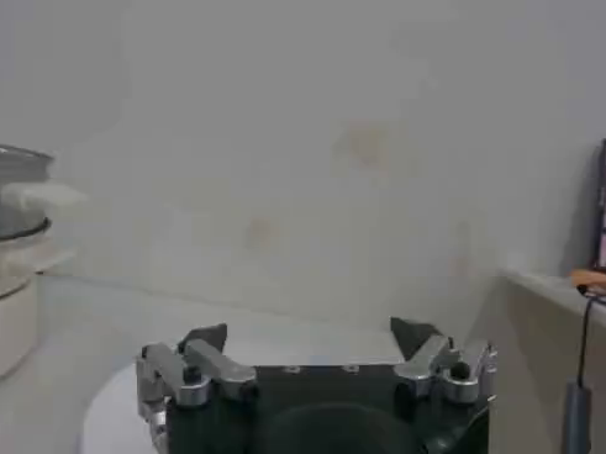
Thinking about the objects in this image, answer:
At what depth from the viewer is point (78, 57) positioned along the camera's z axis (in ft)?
2.086

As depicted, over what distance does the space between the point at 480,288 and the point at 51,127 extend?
80.0cm

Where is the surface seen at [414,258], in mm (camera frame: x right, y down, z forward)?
(199, 57, 727)

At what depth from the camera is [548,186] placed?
2.369ft

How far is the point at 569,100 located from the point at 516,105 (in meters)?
0.095

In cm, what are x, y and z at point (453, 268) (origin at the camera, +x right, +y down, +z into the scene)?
(27.3, 7.5, 73.5)

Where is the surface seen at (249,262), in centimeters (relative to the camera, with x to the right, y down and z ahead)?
(-9.4, 6.2, 70.7)

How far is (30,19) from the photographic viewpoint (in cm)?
62.2

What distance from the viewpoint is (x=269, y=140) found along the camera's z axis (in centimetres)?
67.6

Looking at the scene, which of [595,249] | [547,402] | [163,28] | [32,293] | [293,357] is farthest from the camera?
[547,402]

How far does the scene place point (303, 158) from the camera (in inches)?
26.96

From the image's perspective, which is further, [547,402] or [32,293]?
[547,402]

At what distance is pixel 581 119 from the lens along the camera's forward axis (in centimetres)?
70.7

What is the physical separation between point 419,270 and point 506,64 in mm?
379

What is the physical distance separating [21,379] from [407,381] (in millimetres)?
429

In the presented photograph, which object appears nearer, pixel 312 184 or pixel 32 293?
pixel 32 293

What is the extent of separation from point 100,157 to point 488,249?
2.287ft

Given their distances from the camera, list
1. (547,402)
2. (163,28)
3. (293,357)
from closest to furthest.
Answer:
(293,357)
(163,28)
(547,402)

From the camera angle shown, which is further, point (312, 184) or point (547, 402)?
point (547, 402)

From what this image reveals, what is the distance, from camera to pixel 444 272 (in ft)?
2.413

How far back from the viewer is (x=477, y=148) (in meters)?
0.703

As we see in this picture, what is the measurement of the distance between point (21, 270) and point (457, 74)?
67.4 cm

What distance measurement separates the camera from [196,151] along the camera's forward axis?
0.671 meters
